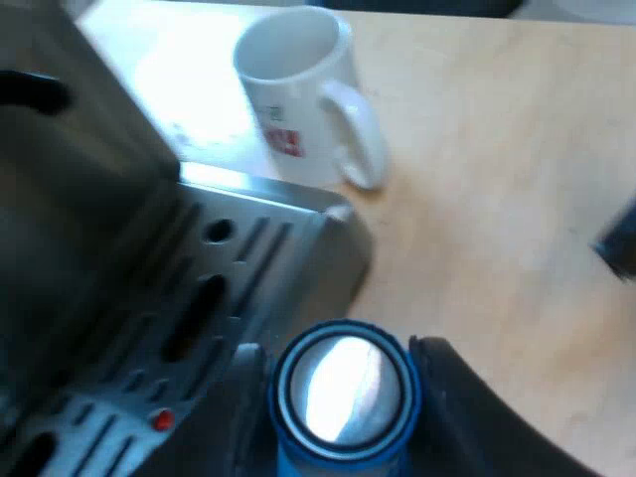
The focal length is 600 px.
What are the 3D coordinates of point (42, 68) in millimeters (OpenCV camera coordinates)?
(-137, -90, 294)

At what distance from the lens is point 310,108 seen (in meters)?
0.379

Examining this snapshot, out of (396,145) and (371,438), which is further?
(396,145)

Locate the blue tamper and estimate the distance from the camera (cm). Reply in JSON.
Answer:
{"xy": [343, 390], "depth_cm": 10.0}

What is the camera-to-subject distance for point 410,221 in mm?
402

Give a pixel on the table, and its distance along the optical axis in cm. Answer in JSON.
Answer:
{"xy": [497, 199], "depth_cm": 39.7}

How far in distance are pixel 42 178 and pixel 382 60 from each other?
0.310m

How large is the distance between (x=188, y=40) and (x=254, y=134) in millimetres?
180

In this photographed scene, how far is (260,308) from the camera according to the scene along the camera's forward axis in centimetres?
31.3

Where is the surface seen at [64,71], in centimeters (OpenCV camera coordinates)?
(-13.2, -9.2, 30.7)

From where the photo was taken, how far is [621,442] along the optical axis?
0.289m

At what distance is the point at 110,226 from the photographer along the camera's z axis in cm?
35.5

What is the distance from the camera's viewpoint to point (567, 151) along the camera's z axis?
1.339 ft

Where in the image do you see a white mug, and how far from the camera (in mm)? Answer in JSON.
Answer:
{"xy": [298, 89], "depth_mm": 368}

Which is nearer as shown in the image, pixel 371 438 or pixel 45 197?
pixel 371 438

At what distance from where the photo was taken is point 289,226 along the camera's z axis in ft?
1.125

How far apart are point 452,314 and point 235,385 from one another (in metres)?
0.270

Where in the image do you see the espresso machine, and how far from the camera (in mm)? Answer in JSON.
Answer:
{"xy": [79, 189], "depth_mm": 331}

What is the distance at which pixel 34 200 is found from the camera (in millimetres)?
307

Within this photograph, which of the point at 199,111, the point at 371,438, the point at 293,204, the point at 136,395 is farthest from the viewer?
the point at 199,111

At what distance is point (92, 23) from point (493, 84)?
0.455 meters
